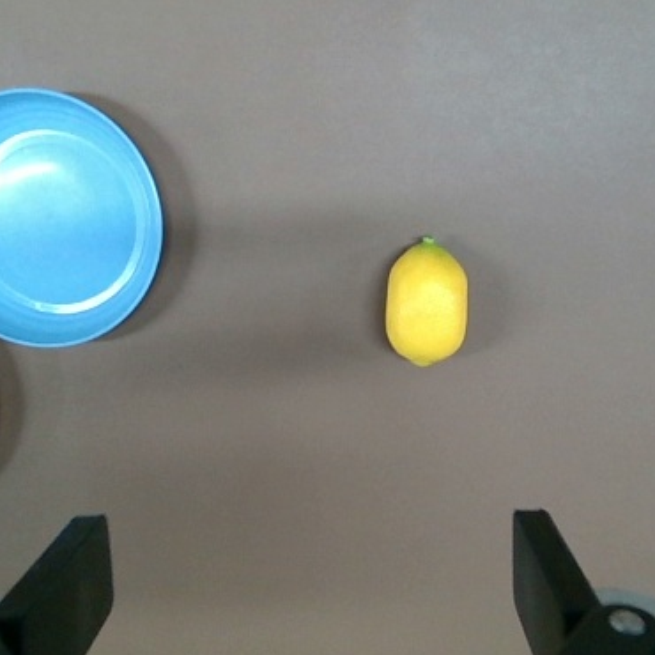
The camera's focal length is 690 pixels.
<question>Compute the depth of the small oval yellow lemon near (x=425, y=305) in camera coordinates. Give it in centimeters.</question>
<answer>47.1</answer>
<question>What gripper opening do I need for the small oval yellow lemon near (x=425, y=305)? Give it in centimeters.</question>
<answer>5.8</answer>
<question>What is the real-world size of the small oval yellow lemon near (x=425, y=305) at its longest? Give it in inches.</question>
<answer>3.6</answer>
